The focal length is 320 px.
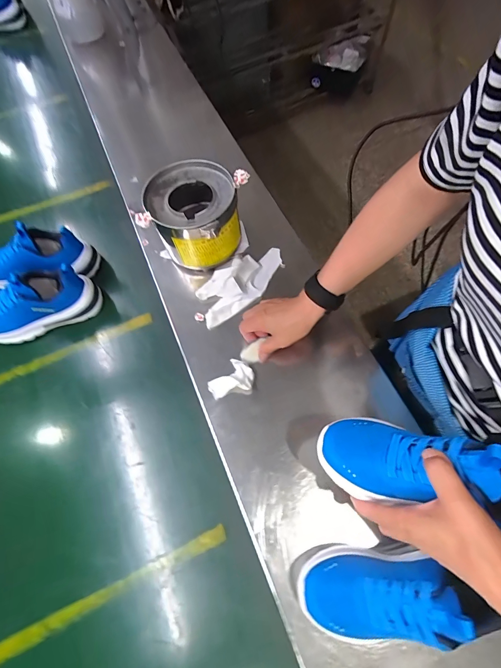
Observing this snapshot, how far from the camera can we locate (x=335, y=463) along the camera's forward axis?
0.33 metres

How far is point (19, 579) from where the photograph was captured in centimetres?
43.0

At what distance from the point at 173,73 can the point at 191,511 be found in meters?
1.33

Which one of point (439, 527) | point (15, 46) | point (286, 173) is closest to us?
point (439, 527)

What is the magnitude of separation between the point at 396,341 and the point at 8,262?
2.183ft

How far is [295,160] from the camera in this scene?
62.54 inches

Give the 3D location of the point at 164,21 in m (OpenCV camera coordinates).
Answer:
(-0.324, -1.185, 1.185)

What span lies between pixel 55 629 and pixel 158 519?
157mm

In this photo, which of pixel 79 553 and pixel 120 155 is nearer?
pixel 79 553

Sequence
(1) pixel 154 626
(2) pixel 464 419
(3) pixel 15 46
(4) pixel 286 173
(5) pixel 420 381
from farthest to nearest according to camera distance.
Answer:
1. (4) pixel 286 173
2. (3) pixel 15 46
3. (5) pixel 420 381
4. (1) pixel 154 626
5. (2) pixel 464 419

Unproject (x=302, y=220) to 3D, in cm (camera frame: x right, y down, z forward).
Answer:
(24.1, -52.3, 144.2)

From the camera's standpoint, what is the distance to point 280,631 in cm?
39.5

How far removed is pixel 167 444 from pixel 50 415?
0.19 metres

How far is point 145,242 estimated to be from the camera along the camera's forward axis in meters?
0.59

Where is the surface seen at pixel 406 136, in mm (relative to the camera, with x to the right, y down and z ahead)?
(775, -979, 1525)

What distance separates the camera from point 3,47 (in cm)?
94.6

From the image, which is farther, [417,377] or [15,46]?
[15,46]

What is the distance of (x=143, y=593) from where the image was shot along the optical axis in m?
0.42

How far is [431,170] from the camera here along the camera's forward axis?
284mm

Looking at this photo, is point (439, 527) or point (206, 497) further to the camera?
point (206, 497)

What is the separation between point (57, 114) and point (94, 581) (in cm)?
94.0

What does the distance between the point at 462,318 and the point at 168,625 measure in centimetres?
48.7

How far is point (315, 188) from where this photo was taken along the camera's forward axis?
1.52 metres
